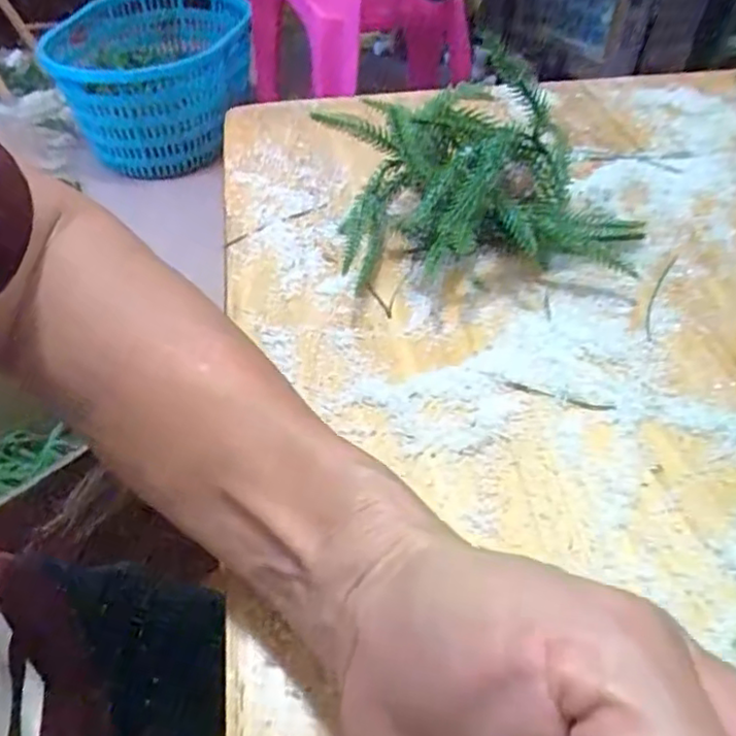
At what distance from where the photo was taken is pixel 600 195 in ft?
1.282

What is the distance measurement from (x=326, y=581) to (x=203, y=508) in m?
0.061

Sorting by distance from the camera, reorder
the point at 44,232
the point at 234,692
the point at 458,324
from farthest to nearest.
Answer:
the point at 458,324 > the point at 44,232 > the point at 234,692

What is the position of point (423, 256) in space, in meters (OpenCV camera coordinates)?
(0.030, -0.061, 0.355)

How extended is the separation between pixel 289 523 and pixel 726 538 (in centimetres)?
17.0

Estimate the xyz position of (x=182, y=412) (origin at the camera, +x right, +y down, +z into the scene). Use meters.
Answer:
(-0.060, 0.015, 0.212)

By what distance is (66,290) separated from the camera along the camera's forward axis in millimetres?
242

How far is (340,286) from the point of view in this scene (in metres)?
0.343

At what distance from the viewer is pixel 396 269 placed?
352 millimetres

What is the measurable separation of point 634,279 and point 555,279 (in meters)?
0.040

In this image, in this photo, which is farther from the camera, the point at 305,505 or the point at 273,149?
the point at 273,149

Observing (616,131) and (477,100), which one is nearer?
(477,100)

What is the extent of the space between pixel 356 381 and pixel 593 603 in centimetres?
19.5

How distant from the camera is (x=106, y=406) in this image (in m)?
0.223

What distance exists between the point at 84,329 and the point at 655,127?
0.398 m

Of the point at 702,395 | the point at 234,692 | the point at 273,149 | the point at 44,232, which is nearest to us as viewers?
the point at 234,692

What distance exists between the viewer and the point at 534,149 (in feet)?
1.163

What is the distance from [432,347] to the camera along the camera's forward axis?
1.031ft

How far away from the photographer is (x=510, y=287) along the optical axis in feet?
1.117

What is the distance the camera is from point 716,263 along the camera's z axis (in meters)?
0.353

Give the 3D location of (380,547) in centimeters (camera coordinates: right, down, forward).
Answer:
(0.3, 4.2, 15.4)

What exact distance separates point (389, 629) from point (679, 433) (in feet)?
0.621

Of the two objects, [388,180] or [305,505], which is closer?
[305,505]
